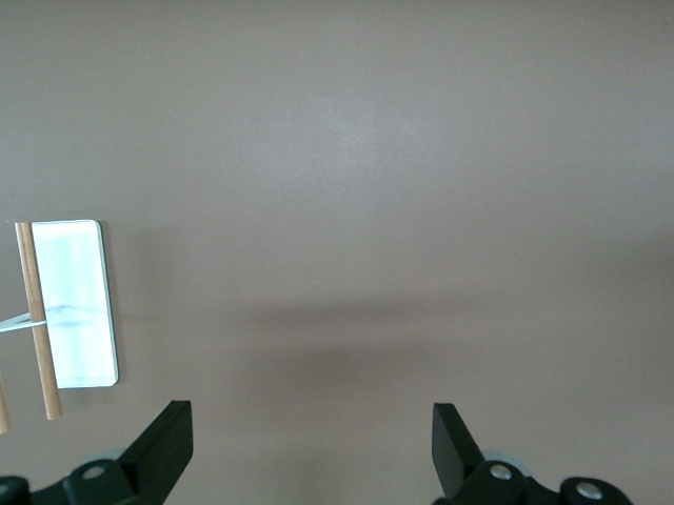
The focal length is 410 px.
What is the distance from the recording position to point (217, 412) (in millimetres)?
600

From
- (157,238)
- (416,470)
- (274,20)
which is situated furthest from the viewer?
(416,470)

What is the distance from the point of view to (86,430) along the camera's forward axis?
2.005 feet

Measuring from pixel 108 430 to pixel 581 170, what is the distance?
771 mm

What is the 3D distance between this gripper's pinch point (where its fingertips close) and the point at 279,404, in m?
0.46

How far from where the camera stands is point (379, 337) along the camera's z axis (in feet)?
1.89

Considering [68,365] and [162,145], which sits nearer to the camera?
[162,145]

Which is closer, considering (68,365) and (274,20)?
(274,20)

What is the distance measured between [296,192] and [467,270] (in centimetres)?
25.6

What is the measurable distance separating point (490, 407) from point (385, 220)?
0.31m

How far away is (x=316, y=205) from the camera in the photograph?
0.55 meters

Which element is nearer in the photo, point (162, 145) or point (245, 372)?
point (162, 145)

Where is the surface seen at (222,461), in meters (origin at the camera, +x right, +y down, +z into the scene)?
(-0.177, 0.308, 0.612)

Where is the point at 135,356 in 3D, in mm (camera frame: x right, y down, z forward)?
(-299, 145, 591)

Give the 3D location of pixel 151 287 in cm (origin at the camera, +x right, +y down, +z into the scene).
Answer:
(-26.8, 4.4, 57.6)

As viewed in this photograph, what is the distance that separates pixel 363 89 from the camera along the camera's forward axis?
1.737 feet

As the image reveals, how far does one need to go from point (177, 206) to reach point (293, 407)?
1.084ft

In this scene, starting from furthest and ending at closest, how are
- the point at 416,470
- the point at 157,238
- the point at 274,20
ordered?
1. the point at 416,470
2. the point at 157,238
3. the point at 274,20

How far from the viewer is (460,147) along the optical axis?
536 millimetres

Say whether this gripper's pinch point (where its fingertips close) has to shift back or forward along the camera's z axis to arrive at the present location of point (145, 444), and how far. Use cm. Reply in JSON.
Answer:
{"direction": "back", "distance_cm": 4.6}

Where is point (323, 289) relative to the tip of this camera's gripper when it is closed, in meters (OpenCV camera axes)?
(-0.013, -0.017, 0.405)

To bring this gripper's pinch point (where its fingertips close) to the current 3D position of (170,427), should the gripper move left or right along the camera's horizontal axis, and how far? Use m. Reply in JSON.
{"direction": "left", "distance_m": 0.044}

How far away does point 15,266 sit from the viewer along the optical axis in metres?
0.58

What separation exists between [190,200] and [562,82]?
515 millimetres

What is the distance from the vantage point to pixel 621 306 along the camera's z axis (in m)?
0.56

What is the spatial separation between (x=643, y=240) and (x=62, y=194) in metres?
0.80

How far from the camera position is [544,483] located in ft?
1.97
